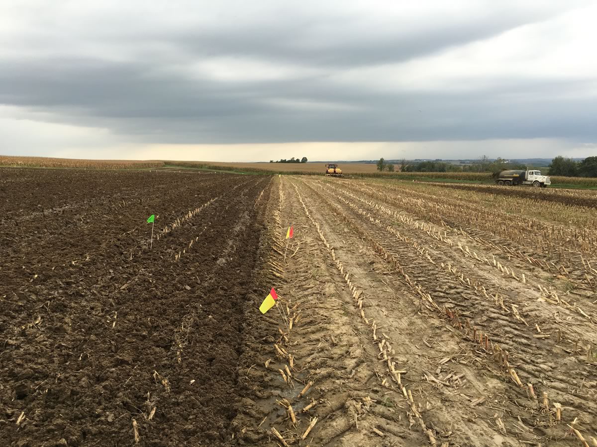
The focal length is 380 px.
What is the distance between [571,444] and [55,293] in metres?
7.31

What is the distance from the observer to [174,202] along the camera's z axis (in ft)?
61.6

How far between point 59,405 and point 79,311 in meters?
2.34

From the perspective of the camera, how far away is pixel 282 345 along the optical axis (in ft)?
17.7

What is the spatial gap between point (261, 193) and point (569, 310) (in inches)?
837

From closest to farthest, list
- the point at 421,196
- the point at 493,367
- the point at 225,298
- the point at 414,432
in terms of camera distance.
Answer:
the point at 414,432 → the point at 493,367 → the point at 225,298 → the point at 421,196

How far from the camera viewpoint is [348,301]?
693 centimetres

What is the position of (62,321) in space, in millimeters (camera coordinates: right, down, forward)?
(-3456, 1434, 5527)

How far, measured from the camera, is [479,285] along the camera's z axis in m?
7.60

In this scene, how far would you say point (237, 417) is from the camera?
12.8 feet

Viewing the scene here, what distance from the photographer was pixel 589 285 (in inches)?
300

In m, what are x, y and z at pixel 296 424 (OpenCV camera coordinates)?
(-0.02, 2.05, 3.82)

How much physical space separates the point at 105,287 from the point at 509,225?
13.1 meters

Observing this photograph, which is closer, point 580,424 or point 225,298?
point 580,424

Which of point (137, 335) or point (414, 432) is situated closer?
point (414, 432)

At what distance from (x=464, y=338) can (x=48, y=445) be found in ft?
16.7

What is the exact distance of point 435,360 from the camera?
16.1ft

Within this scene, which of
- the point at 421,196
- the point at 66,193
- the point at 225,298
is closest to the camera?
the point at 225,298

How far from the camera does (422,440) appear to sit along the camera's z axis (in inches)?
140

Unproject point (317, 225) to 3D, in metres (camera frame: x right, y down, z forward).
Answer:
(0.73, 0.07, 14.33)

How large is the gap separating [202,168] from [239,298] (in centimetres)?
7345

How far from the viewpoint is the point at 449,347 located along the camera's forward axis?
5223 mm

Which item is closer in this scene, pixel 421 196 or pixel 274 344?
pixel 274 344
